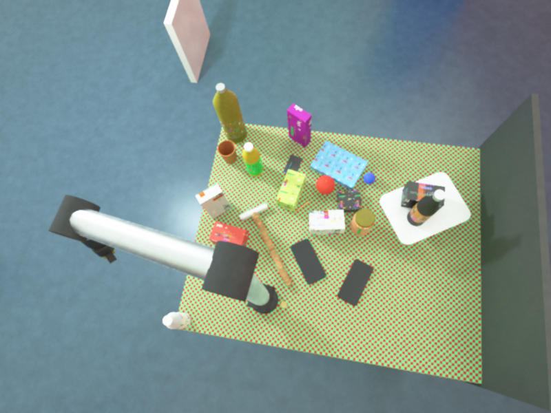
1. Of the box at pixel <326, 222> and the surface at <550, 177>, which has the smaller depth?
the box at pixel <326, 222>
2. What's the z-distance of the surface at <240, 123> from the camera? No need to be exact.
~1.4 m
3. If you stretched a string from the surface at <228, 135> straight to the box at pixel <326, 222>, how long would it be? No need to be exact.
~0.5 m
4. Does the surface at <228, 135> fall at a range of less than 3 m from the camera? (yes/no)
yes
